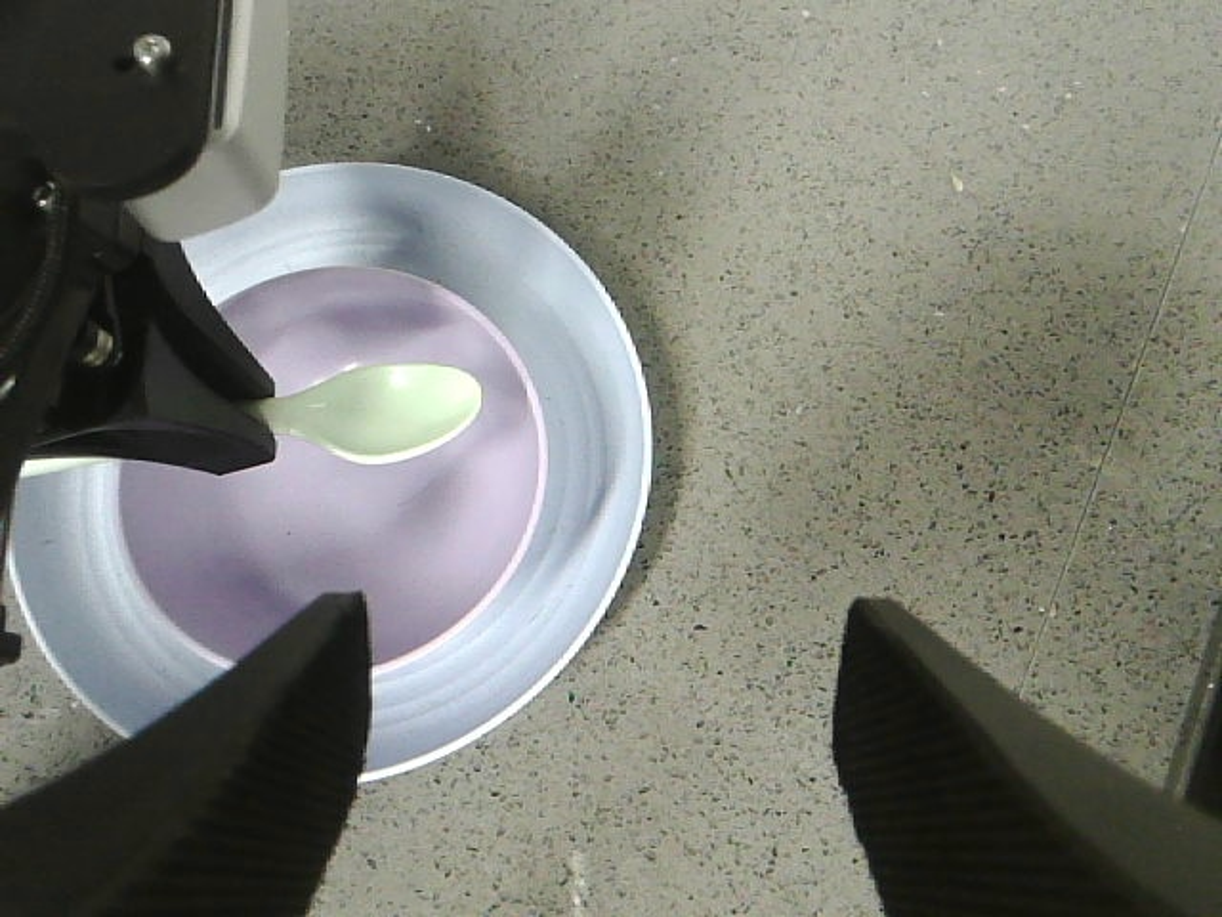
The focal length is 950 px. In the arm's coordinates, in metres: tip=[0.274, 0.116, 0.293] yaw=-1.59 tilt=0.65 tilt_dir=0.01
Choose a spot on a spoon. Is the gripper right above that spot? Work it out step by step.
Spoon: pixel (375, 415)
Where the gripper would land: (609, 683)
Offset right in the picture ≈ -0.070 m
Offset up in the picture ≈ 0.074 m
Picture right, in the arm's axes = (cos(yaw), sin(yaw)) = (cos(-1.59), sin(-1.59)) = (-0.019, -1.000)
Picture up, in the arm's axes = (-sin(yaw), cos(yaw)) = (1.000, -0.019)
Move = offset right × picture right + offset up × picture up = -0.070 × (-0.019, -1.000) + 0.074 × (1.000, -0.019) = (0.075, 0.069) m
Goal = tip + move = (0.274, 0.116) + (0.075, 0.069) = (0.349, 0.185) m
Distance to move = √(0.075² + 0.069²) = 0.102 m
Lined up (within 0.02 m)? 0.102 ≥ 0.02, so no
